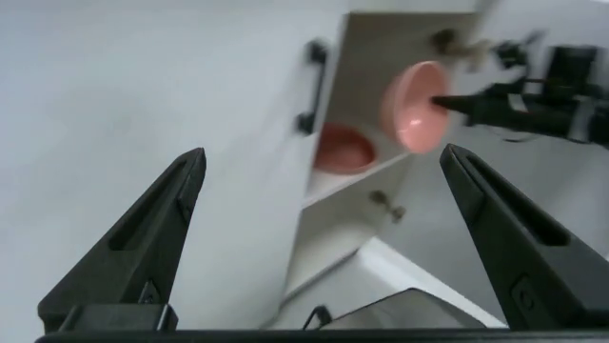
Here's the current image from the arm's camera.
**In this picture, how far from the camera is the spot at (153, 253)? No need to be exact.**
about 8 centimeters

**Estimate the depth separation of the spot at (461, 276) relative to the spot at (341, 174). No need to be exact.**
about 19 centimeters

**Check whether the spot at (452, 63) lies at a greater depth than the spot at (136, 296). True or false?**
true

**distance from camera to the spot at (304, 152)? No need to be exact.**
about 36 centimeters

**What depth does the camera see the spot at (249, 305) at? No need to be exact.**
about 52 centimeters

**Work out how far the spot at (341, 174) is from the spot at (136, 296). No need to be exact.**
about 51 centimeters

